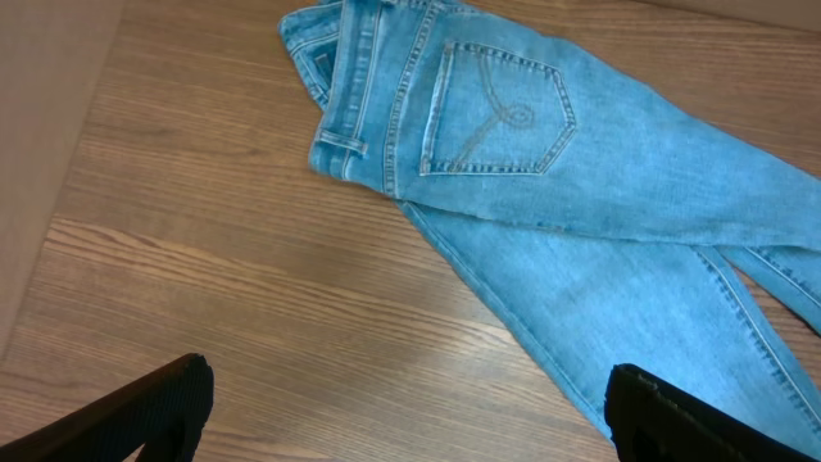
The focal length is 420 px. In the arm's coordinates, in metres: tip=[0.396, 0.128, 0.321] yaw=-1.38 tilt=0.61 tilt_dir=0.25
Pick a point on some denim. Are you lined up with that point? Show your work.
Denim: at (592, 203)
Where the gripper would land if lowered straight down: (423, 313)
Gap right in the image ≈ 0.165 m
Gap up in the image ≈ 0.109 m
Image right, in the arm's axes = (cos(yaw), sin(yaw)) = (cos(-1.38), sin(-1.38)) = (0.190, -0.982)
Image up, in the arm's axes = (-sin(yaw), cos(yaw)) = (0.982, 0.190)
Move = gap right × image right + gap up × image up = 0.165 × (0.190, -0.982) + 0.109 × (0.982, 0.190) = (0.138, -0.141) m
Target = tip + move = (0.396, 0.128) + (0.138, -0.141) = (0.534, -0.013) m
Distance to move = √(0.138² + (-0.141)²) = 0.197 m
Lined up (within 0.02 m)? 0.197 ≥ 0.02, so no
